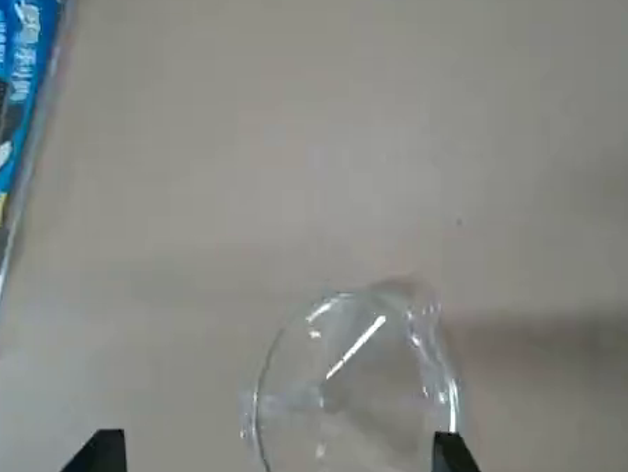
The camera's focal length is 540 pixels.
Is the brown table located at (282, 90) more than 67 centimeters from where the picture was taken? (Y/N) N
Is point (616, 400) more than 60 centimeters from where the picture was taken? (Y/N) N
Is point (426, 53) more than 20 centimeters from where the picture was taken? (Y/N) Y
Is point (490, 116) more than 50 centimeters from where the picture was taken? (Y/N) N
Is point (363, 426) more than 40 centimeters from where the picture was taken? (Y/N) N
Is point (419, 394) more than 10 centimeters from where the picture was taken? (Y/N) Y
